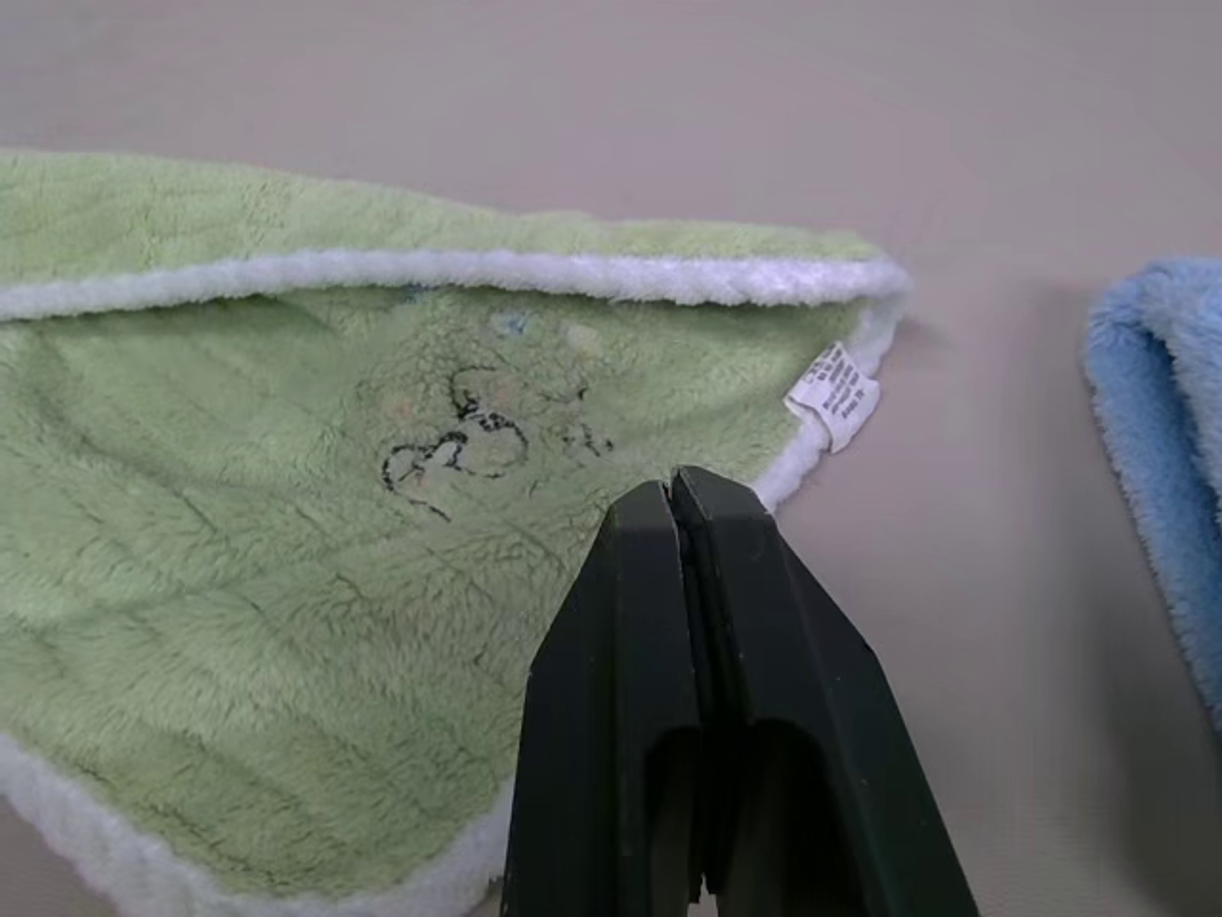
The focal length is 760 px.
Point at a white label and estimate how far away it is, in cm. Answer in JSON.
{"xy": [833, 390], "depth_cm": 15.8}
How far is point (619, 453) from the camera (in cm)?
15.0
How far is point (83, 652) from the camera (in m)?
0.119
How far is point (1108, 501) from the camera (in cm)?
14.7
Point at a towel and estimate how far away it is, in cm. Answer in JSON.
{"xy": [325, 425], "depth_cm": 15.5}
